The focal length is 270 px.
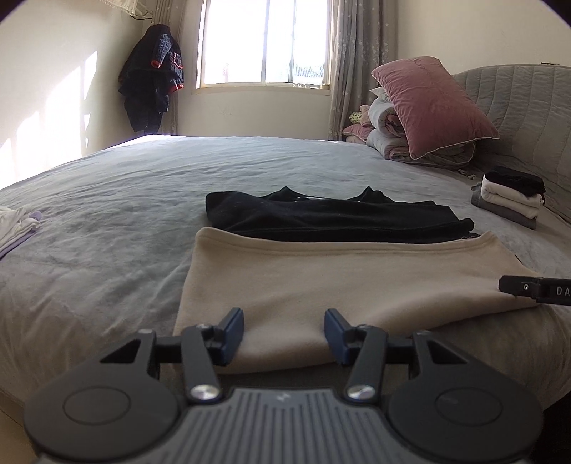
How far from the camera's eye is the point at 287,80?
2.431 metres

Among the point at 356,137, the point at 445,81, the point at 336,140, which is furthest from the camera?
the point at 336,140

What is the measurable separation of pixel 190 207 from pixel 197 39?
282.3 cm

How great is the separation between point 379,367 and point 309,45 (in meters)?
3.131

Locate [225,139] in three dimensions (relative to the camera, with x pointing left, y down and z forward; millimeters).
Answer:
(331, -647, 1422)

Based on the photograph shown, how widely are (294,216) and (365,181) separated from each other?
0.390 m

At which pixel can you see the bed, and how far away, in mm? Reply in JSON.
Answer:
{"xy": [107, 214], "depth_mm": 342}

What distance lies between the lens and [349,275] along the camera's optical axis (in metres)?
0.212

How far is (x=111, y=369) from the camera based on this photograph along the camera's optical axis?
0.207ft

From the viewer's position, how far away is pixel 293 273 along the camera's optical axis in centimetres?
20.9

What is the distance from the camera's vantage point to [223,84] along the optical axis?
2.318 m

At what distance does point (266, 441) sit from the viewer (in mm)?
47

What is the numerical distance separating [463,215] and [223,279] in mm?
497

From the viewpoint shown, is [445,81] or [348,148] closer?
[445,81]

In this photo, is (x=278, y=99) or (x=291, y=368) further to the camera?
(x=278, y=99)

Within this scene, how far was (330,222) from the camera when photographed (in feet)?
1.021

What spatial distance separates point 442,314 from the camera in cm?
16.0

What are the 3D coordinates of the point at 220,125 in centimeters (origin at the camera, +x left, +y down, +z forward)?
(65.5, -130.9, 250.3)

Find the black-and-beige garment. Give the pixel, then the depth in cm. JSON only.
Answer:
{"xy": [339, 278], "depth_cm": 20.8}
